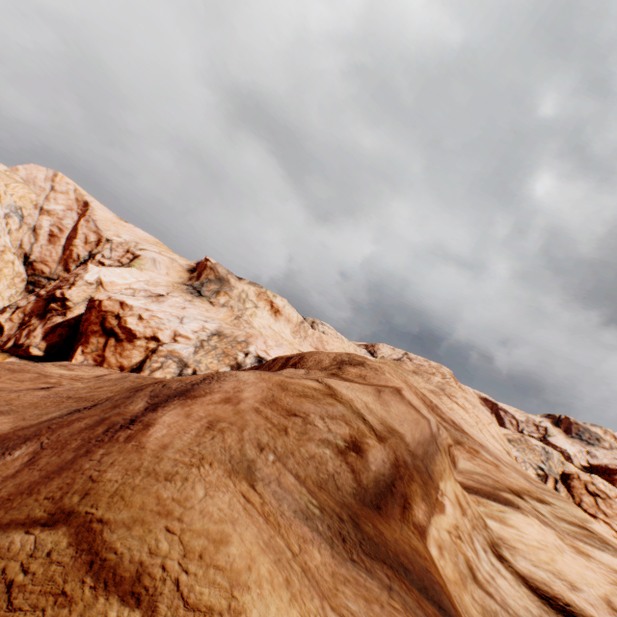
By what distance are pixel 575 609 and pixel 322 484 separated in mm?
3457

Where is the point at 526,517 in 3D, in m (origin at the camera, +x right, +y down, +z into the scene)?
(3.56, 3.40, 5.03)

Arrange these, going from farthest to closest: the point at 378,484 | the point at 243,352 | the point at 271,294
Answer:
the point at 271,294 → the point at 243,352 → the point at 378,484

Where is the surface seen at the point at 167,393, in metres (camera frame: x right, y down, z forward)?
(-2.09, 1.27, 4.57)

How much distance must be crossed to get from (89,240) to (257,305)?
2014 centimetres

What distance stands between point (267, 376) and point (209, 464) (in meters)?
3.13

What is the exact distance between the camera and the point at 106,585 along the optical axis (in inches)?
66.6

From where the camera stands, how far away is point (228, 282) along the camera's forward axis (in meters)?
37.7

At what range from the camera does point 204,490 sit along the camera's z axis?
2320 millimetres

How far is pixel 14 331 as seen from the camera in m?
25.2

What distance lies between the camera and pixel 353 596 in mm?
2199

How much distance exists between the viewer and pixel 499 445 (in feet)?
33.7

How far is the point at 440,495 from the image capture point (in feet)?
14.7

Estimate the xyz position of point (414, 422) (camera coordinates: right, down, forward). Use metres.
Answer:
(1.85, 2.00, 5.41)

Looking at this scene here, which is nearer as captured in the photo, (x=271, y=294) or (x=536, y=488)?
(x=536, y=488)

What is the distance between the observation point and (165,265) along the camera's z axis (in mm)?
36438

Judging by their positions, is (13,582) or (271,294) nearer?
(13,582)

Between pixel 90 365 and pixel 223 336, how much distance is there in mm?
14248

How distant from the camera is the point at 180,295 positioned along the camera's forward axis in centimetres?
3288

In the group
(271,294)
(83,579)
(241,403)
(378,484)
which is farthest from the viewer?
(271,294)

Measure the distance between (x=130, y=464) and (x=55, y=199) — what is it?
155 ft

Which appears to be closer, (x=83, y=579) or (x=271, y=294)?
(x=83, y=579)

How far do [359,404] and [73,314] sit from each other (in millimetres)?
29049
